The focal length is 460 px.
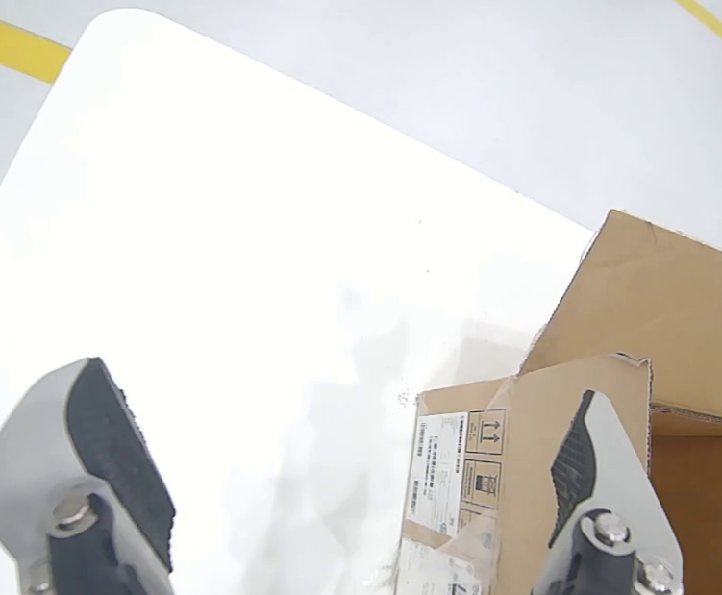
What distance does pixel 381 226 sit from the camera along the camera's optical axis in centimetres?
50.3

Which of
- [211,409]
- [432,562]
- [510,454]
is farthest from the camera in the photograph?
[211,409]

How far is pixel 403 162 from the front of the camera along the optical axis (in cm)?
53.3

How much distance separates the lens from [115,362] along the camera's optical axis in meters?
0.381

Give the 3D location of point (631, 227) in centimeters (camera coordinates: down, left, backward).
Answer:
(-4.3, -16.6, -29.1)

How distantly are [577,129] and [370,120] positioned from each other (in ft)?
0.994

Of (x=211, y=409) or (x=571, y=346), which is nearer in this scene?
(x=571, y=346)

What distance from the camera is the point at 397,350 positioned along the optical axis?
47.0cm

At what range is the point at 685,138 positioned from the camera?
73.6 centimetres

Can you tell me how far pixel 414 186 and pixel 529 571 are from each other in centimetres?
40.1

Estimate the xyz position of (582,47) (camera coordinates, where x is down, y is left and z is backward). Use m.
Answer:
(-0.353, -0.313, -0.699)

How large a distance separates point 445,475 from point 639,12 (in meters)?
0.814

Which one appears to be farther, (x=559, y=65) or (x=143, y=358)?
(x=559, y=65)

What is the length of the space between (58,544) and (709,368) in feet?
1.409

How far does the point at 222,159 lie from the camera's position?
1.524 feet

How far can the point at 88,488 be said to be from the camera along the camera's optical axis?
7.5 cm

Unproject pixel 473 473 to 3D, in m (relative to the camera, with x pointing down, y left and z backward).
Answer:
(0.129, -0.084, -0.325)

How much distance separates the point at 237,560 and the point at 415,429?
0.676 feet

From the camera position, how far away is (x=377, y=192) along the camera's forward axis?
512mm

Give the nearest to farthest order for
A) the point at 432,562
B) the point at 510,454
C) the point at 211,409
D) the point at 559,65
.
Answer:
the point at 510,454 < the point at 432,562 < the point at 211,409 < the point at 559,65

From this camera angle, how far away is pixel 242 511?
0.379 meters

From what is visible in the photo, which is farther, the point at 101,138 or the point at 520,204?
the point at 520,204

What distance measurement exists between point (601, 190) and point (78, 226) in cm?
61.6
